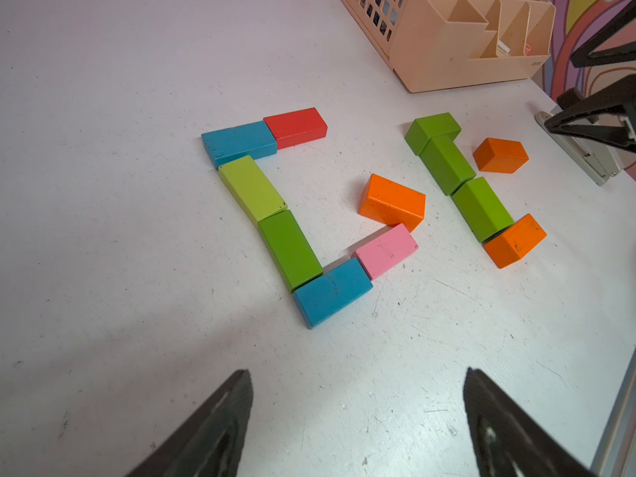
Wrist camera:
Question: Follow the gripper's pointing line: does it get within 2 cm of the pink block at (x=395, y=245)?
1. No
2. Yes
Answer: 1

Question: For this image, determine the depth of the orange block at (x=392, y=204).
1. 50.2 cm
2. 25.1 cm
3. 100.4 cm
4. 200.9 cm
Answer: 2

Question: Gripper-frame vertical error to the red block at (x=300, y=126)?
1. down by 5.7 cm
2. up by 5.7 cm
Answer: 2

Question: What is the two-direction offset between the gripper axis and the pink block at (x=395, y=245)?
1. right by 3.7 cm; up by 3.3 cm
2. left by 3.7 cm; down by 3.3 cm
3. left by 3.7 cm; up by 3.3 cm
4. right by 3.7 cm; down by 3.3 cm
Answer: 4

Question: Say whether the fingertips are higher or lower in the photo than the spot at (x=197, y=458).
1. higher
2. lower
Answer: 1

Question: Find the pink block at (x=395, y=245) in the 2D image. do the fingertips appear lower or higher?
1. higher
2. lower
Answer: 2

